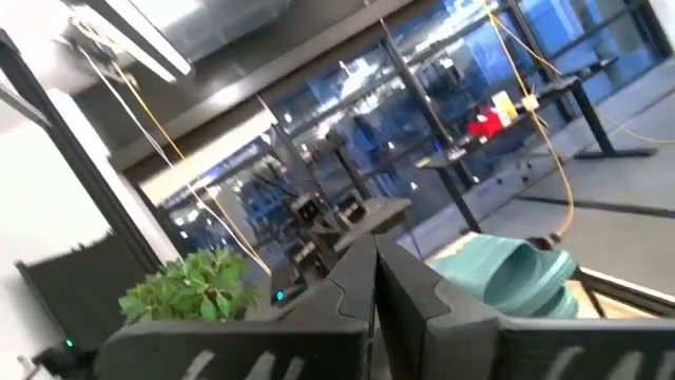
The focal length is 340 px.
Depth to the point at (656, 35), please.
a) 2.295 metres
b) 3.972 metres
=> b
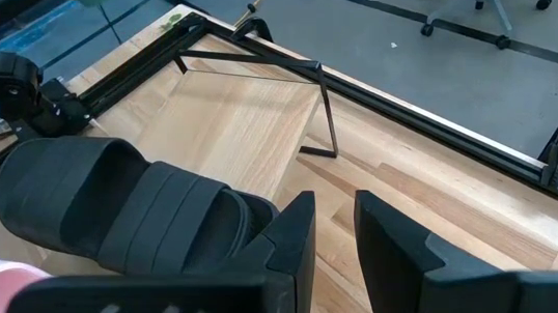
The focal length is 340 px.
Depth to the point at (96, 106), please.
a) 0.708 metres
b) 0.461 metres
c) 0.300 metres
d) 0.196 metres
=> a
